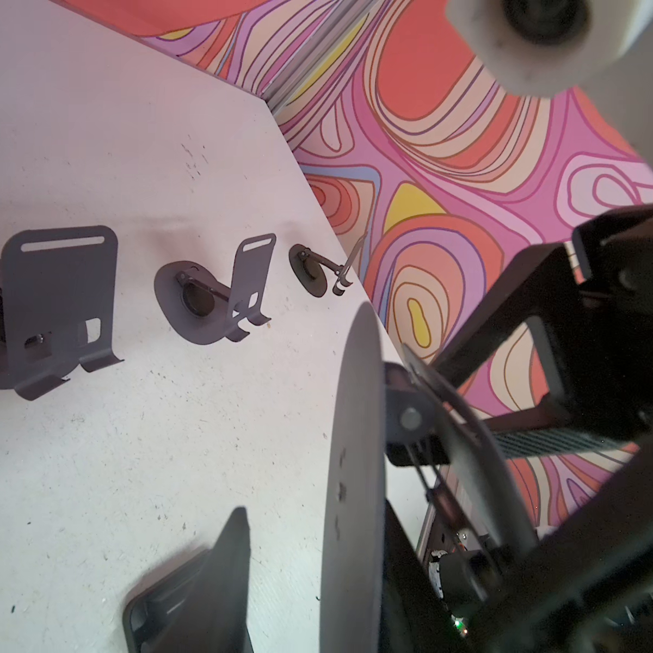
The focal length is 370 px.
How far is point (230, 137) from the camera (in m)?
0.55
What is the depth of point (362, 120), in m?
0.69
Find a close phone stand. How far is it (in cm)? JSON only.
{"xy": [17, 311], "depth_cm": 17.8}
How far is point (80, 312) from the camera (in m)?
0.21
